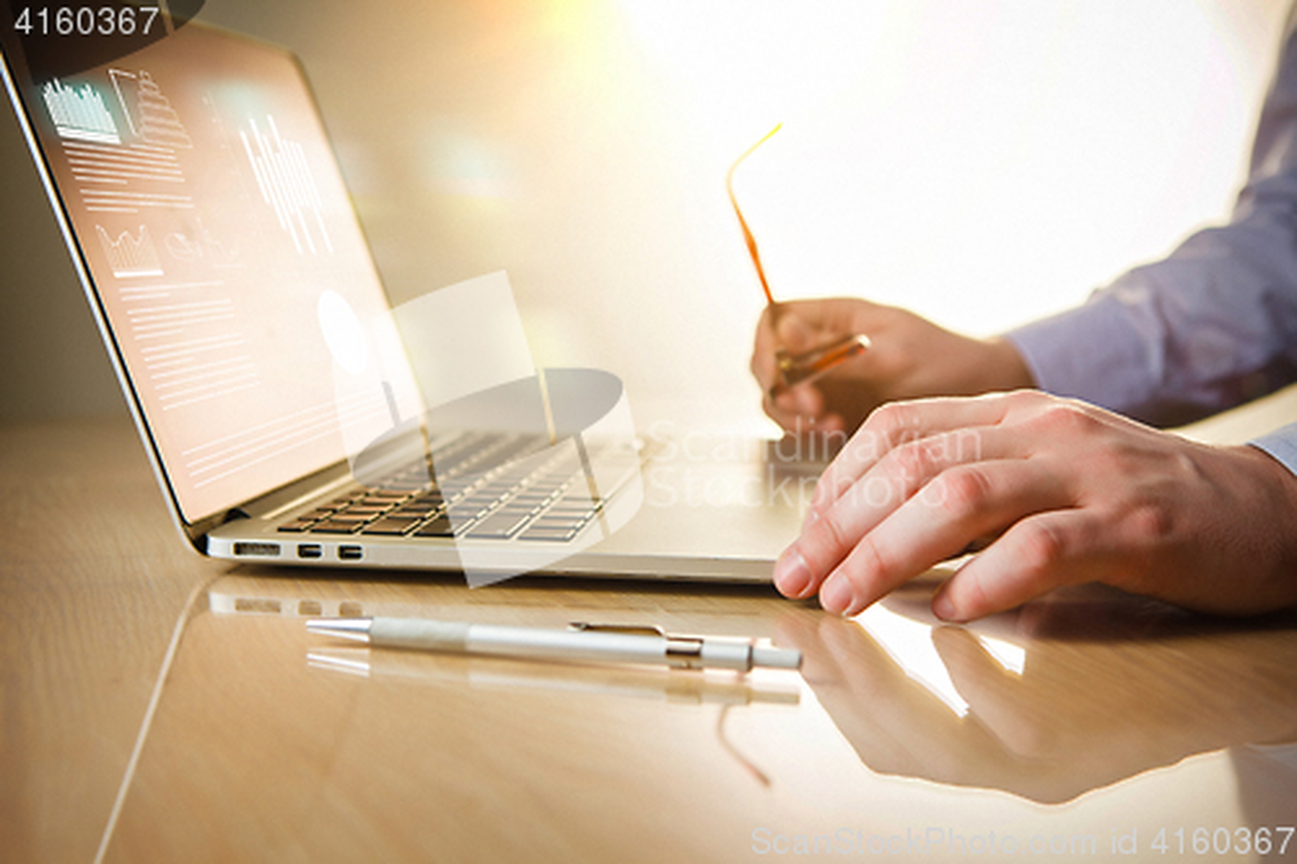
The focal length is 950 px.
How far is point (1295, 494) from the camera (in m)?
0.270
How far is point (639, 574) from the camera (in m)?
0.283
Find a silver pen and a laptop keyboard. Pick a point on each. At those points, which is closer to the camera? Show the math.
Silver pen: pixel (561, 644), depth: about 24.1 cm
Laptop keyboard: pixel (470, 502), depth: about 32.4 cm
Comparison: 24.1 < 32.4
Closer to the camera: silver pen
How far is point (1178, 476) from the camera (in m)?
0.264
